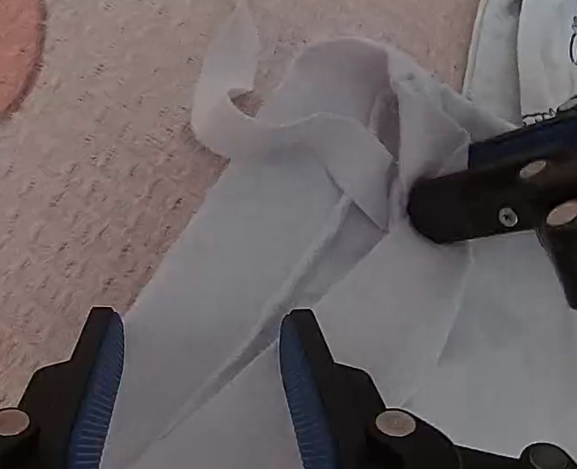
the white garment @ column 506, row 369 distance from lens = 16.9 centimetres
the spot at column 520, row 308 camera depth = 17.2 centimetres
camera-to-spot at column 20, row 82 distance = 12.8 centimetres
farther from viewpoint the spot at column 392, row 266 vs the spot at column 427, row 467 = the spot at column 392, row 266
range to the spot at column 299, row 66 = 15.4 centimetres
3D distance between the white garment @ column 506, row 369 and the spot at column 452, row 262 = 4.8 centimetres
viewer distance to the spot at column 236, row 311 = 14.3 centimetres
viewer distance to the spot at column 452, row 262 = 15.7 centimetres
